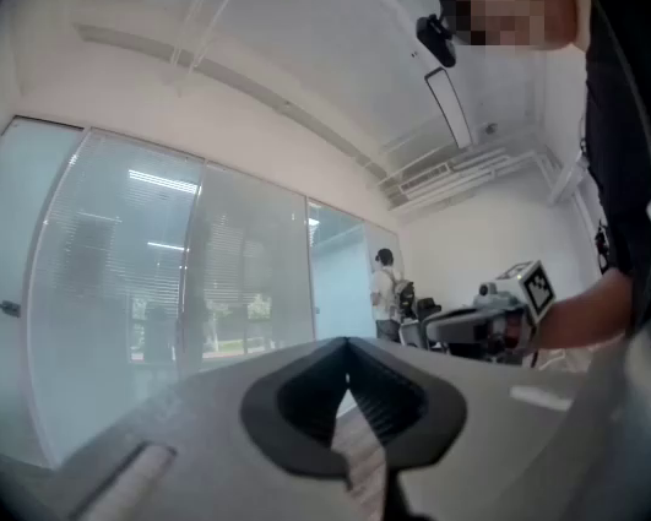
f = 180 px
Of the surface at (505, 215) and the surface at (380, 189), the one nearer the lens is the surface at (505, 215).
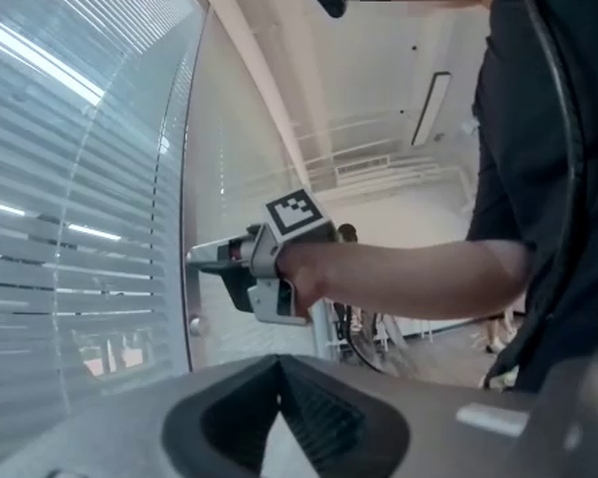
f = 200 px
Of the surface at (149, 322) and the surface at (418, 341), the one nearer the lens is the surface at (149, 322).
